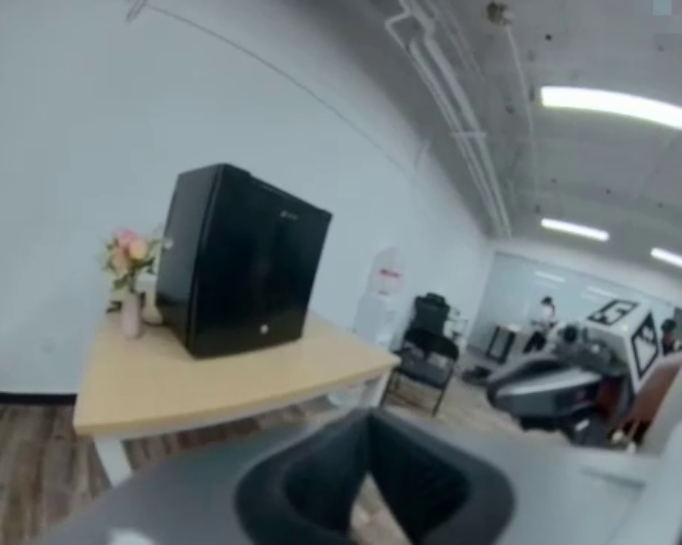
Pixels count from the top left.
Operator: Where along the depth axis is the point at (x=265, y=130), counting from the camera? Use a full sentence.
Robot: In this image, the depth of the point at (x=265, y=130) is roughly 1.3 m.
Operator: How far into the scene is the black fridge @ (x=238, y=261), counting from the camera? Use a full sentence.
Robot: From the look of it, the black fridge @ (x=238, y=261) is 0.6 m from the camera.
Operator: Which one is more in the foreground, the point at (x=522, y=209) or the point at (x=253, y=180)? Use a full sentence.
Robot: Comparing the point at (x=522, y=209) with the point at (x=253, y=180), the nearer to the camera is the point at (x=253, y=180).
